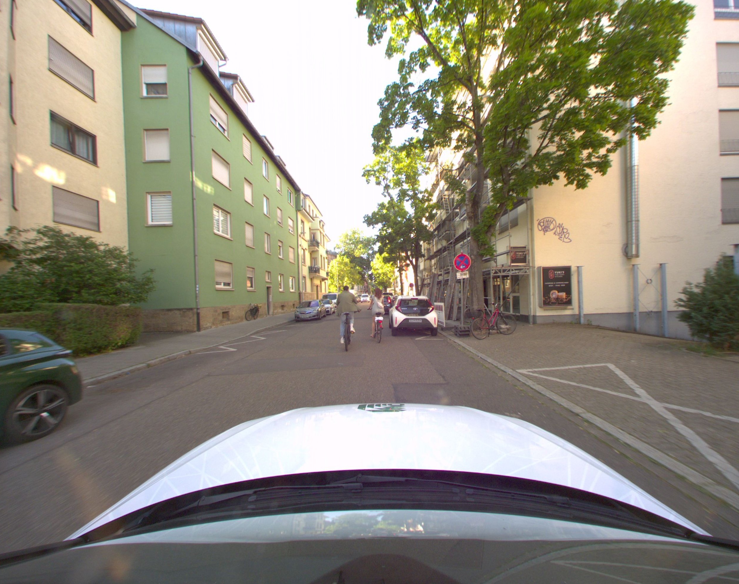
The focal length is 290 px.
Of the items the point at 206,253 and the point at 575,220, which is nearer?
the point at 575,220

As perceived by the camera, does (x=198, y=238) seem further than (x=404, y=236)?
No

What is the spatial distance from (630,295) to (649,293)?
77cm

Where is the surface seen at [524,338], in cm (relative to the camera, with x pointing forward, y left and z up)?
(864, -473, -142)

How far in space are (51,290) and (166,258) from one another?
5490mm

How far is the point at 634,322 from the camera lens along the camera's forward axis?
441 inches

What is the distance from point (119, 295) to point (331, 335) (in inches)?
277

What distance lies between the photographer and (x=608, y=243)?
37.2 ft

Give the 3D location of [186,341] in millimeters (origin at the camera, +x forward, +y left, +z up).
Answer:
(11730, 7387, -1965)

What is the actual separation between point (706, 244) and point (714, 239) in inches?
14.0

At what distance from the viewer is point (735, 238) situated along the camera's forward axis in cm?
1117

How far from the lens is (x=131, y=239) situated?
13720 millimetres

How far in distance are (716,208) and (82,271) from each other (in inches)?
894

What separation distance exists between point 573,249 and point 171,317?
1785 centimetres

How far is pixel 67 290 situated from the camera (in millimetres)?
8625

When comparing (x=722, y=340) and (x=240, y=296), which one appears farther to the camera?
(x=240, y=296)

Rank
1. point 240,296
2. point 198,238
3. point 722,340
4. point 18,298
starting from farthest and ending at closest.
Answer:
point 240,296 > point 198,238 > point 18,298 > point 722,340

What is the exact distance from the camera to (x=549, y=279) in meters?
11.1

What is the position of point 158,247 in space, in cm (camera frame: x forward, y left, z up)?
(1369, 989, 204)

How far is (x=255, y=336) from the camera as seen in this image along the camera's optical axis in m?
13.3

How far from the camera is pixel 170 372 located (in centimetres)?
688

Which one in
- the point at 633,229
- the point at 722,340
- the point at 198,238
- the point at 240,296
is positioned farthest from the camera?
the point at 240,296

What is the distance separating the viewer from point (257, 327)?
15.7 meters
